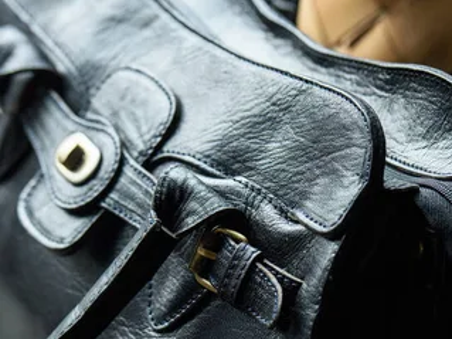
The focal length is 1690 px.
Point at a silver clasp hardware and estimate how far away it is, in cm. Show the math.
Pixel: (77, 158)
Edges: (75, 185), (80, 134)
Apparent span = √((80 − 75)² + (185 − 134)²) = 51 px
True span ≈ 2.6 cm
Distance from the camera = focal length × true span / apparent span = 1690 × 2.6 / 51 = 86.2 cm
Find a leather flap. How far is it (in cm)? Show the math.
Pixel: (129, 128)
Edges: (33, 236), (155, 78)
Apparent span = √((155 − 33)² + (236 − 78)²) = 200 px
True span ≈ 10.3 cm
Distance from the camera = focal length × true span / apparent span = 1690 × 10.3 / 200 = 87.0 cm
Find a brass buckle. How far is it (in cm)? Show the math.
Pixel: (211, 256)
Edges: (196, 280), (230, 229)
Apparent span = √((230 − 196)² + (280 − 229)²) = 61 px
True span ≈ 2.9 cm
Distance from the camera = focal length × true span / apparent span = 1690 × 2.9 / 61 = 80.3 cm
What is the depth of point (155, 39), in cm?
89.4
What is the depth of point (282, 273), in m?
0.77
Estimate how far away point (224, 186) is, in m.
0.80
